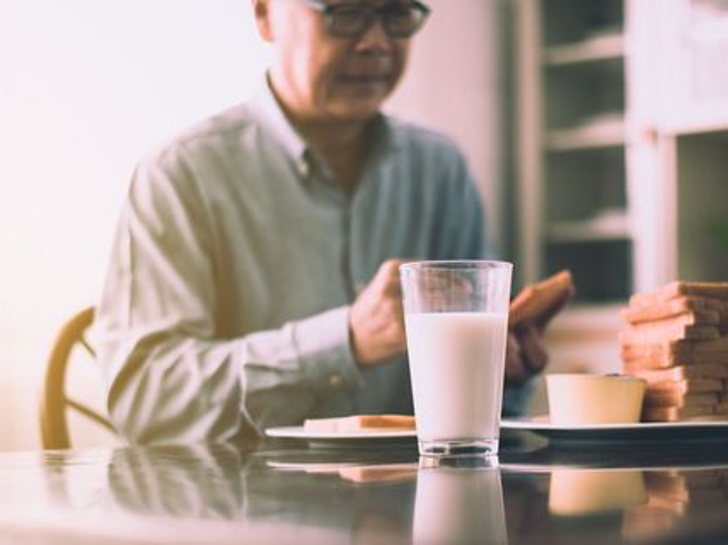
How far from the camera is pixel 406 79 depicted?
12.2ft

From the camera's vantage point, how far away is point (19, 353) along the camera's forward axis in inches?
99.5

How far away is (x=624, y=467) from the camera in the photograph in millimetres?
812

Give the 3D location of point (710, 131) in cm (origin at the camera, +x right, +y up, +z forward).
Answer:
(101, 41, 348)

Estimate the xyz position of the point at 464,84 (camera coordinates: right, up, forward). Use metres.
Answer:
(0.33, 0.62, 3.94)

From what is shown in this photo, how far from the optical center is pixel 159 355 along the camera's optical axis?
1693mm

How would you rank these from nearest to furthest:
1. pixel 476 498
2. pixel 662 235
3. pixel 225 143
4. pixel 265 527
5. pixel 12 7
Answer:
1. pixel 265 527
2. pixel 476 498
3. pixel 225 143
4. pixel 12 7
5. pixel 662 235

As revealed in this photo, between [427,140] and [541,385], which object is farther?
[541,385]

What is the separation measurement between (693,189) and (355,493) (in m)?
3.12

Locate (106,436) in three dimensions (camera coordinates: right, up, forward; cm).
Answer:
(-56, -36, 263)

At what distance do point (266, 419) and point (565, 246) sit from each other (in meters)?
2.54

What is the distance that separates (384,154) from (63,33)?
0.82 m

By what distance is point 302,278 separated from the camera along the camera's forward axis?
6.69 feet

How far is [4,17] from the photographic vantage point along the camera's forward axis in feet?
8.02

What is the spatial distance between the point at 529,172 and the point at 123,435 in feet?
7.80

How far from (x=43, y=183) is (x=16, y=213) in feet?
0.28

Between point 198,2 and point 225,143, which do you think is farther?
point 198,2

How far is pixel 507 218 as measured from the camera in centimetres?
404

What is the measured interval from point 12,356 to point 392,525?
7.03ft

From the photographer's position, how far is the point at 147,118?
2651 millimetres

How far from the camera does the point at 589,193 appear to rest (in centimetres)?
406

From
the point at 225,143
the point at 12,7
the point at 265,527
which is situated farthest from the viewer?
the point at 12,7
